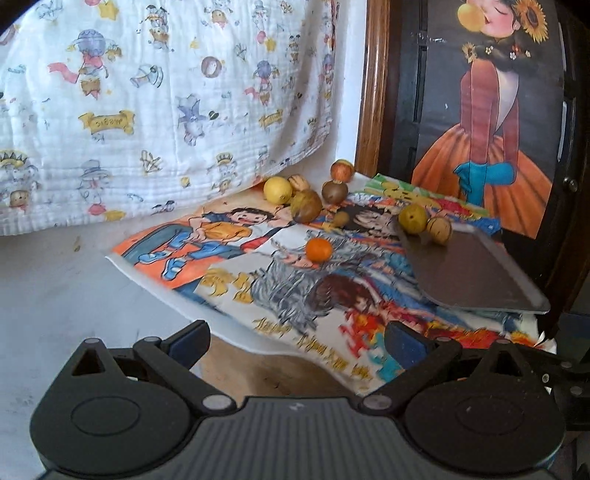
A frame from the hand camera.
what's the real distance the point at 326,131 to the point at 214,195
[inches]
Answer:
16.3
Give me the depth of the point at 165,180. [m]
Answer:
0.324
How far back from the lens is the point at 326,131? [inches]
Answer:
26.8
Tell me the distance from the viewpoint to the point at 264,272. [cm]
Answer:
29.1
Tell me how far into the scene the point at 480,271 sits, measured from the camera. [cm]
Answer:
34.4
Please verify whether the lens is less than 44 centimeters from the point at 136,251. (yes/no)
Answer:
yes
